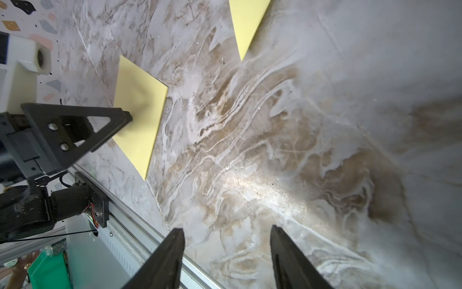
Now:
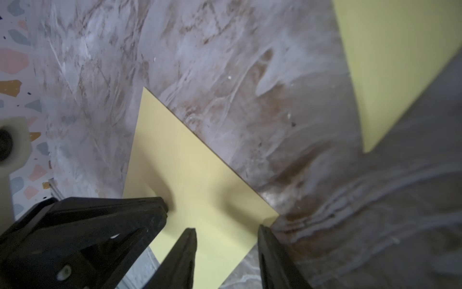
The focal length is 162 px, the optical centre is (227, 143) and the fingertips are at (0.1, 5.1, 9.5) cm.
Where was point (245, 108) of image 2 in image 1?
[204, 58]
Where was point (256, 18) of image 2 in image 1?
[209, 12]
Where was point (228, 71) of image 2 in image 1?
[197, 39]
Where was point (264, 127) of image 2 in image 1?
[212, 67]
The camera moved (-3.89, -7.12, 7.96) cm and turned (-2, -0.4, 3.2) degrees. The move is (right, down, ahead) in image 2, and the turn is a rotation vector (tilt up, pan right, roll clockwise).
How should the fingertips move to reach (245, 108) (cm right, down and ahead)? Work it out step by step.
Same point in image 1: (204, 58)
Lens distortion: small, but non-square pixels can throw off triangulation
Depth ≈ 9.2 cm
Right of the camera = (x − centre x) × depth / focal length = (245 − 227) × 9.2 / 162 = 1.0 cm
Down from the camera = (y − centre y) × depth / focal length = (108 − 143) × 9.2 / 162 = -2.0 cm
Offset = (right, down, depth) − fingertips = (1.0, -2.0, 9.2) − (0.1, 5.1, 9.5) = (0.9, -7.1, -0.3) cm
Between the fingers? no
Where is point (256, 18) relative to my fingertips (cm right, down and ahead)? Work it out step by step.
Same point in image 1: (209, 12)
Lens distortion: small
Without the rotation = (209, 12) rotated by (2, 0.4, -3.2) degrees = (202, 4)
Disparity in x = 202 − 256 = -54 px
Pixels from centre = 202 − 227 = -25 px
Depth = (focal length × move right − pixels from centre × move ahead) / disparity = (162 × (-3.89) − (-25) × 7.96) / (-54) = (-630.18 − (-199)) / (-54) = -431.18 / (-54) = 8.0 cm
Right of the camera ≈ 1.4 cm
Down from the camera ≈ -5.7 cm
Offset = (right, down, depth) − fingertips = (1.4, -5.7, 8.0) − (0.1, 5.1, 9.5) = (1.3, -10.8, -1.5) cm
Between the fingers? no
